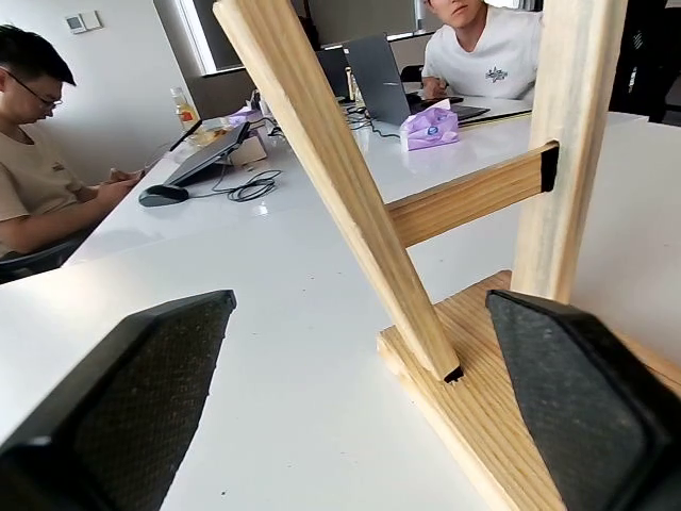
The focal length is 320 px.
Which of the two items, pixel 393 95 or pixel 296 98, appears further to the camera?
pixel 393 95

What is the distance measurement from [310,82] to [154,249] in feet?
1.595

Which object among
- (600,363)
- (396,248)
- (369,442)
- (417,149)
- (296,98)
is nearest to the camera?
(600,363)

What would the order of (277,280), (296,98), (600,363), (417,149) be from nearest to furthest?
(600,363) → (296,98) → (277,280) → (417,149)

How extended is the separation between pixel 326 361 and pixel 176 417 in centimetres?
21.0

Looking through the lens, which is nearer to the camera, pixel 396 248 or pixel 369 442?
pixel 396 248

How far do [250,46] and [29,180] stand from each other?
4.017 feet

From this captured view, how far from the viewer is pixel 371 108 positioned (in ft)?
3.297

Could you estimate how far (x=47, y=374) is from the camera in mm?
314

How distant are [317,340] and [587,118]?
24.7cm

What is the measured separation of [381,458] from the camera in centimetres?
20.2

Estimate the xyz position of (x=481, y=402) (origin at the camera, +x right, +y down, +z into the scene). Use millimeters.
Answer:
(78, 76, 195)

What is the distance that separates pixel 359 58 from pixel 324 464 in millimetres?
1010

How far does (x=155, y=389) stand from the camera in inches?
2.47

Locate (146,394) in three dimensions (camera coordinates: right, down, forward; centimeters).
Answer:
(-3.8, 2.2, 6.0)

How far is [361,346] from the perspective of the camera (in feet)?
0.921

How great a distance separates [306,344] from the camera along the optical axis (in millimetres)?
293

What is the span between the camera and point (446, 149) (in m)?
0.686

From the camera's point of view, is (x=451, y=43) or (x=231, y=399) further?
(x=451, y=43)

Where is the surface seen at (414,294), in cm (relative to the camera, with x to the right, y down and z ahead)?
(3.5, 1.0, 17.6)

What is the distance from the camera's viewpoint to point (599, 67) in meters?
0.166

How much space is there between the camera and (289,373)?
0.883 feet

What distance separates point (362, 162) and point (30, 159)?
1.277 metres
